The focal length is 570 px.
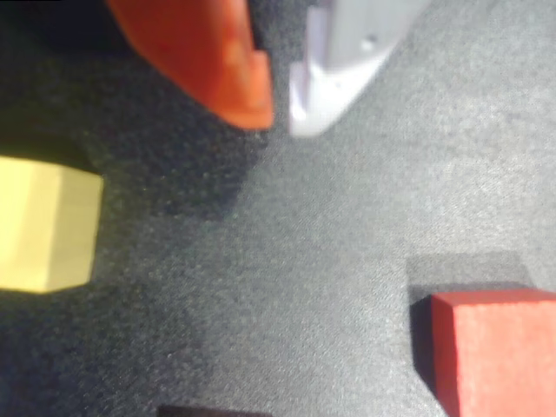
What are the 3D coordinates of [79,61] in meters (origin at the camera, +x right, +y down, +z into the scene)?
(-0.066, -0.044, 0.168)

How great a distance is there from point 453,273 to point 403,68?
0.061 m

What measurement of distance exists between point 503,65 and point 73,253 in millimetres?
133

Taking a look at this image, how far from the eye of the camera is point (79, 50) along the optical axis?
6.64 inches

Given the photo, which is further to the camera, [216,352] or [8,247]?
[216,352]

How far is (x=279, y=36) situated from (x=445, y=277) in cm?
8.5

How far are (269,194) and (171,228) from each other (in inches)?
1.18

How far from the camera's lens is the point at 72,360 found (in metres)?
0.162

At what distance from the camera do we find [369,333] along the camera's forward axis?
0.160 metres

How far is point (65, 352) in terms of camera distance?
16.2 cm

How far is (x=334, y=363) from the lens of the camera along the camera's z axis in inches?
6.29

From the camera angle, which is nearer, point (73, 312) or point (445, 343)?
point (445, 343)

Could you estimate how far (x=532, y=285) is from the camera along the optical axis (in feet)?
0.522

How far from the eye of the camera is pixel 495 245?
0.161 metres

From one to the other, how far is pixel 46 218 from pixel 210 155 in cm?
5.1

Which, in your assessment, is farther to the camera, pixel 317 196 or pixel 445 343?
pixel 317 196

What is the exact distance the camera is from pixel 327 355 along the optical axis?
0.525ft

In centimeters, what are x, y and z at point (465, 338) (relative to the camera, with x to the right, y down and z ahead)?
(3.9, 3.0, 12.9)

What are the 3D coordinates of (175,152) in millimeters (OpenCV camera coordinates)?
(-35, -16, 166)

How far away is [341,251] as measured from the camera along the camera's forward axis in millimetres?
162

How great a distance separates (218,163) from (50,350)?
74 mm
